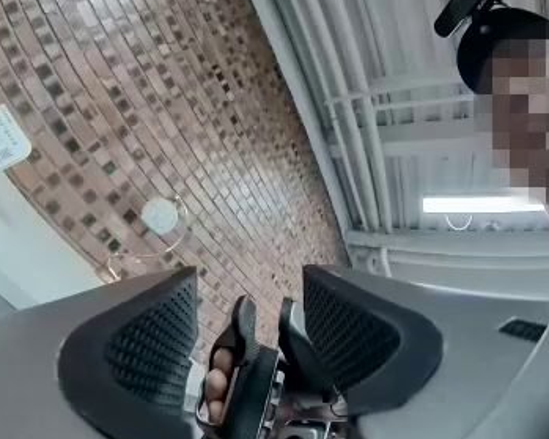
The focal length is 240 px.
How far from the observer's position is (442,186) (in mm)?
2354

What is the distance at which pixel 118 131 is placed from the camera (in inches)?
28.63

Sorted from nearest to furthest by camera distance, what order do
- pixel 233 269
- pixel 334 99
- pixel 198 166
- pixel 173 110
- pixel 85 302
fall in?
pixel 85 302 → pixel 173 110 → pixel 198 166 → pixel 233 269 → pixel 334 99

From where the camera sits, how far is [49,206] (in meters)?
0.60

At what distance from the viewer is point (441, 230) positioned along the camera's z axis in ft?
9.38

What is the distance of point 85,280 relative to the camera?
0.63 meters

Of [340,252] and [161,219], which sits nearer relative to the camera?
[161,219]

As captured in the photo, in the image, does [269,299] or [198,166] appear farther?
[269,299]

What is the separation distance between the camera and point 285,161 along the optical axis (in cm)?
165.6

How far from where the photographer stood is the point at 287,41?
4.956 ft

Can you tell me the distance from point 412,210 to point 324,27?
94.95 inches

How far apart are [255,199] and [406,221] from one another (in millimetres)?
2441

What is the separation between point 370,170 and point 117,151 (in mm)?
2094

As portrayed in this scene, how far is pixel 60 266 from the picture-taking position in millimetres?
541

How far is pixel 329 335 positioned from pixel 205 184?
3.556 feet

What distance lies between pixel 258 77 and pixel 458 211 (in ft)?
6.49

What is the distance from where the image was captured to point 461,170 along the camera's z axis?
209.9 centimetres

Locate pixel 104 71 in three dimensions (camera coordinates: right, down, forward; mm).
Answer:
(-620, -497, 617)

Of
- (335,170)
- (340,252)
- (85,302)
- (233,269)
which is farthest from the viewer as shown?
(340,252)

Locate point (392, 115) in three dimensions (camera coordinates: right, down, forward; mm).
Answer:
(1137, -912, 1981)

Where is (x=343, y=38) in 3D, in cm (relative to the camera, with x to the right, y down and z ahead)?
(49.6, -115.8, 124.7)

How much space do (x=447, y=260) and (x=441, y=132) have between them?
5.282 feet
